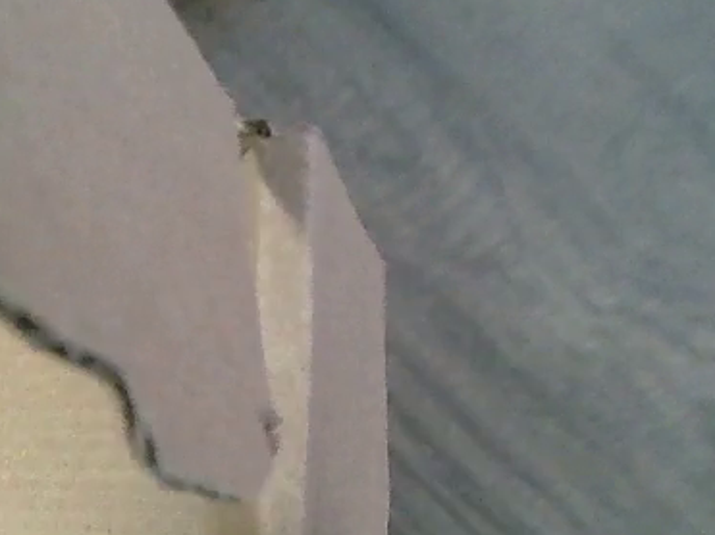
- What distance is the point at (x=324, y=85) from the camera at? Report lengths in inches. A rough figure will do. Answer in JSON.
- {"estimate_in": 8}
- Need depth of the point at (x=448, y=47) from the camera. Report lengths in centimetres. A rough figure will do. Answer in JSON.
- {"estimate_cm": 21}
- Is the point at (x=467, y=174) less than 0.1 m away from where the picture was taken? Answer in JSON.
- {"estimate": false}
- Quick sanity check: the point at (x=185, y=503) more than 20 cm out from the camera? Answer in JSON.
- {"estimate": false}
